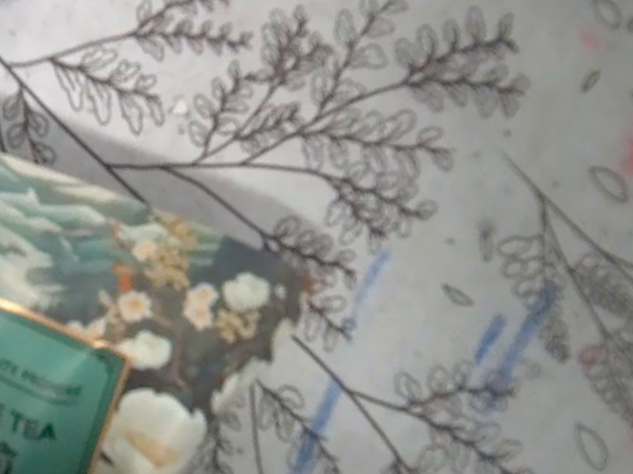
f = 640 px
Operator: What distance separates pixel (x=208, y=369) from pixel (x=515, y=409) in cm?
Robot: 5.2
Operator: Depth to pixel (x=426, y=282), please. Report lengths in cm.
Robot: 10.7
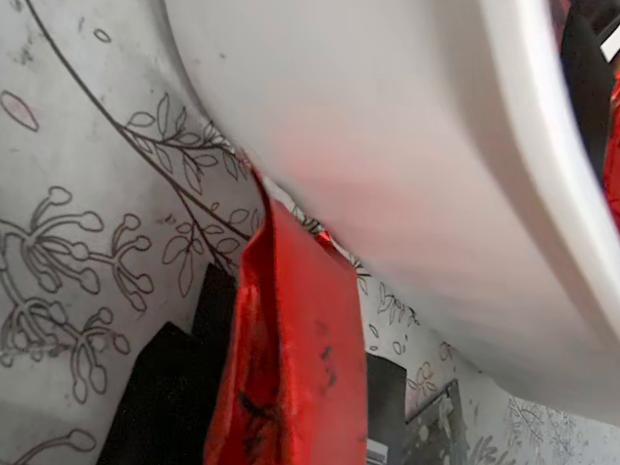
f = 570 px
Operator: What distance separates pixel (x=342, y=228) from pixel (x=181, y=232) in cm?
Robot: 3.5
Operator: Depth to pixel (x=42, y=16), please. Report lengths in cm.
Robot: 8.3
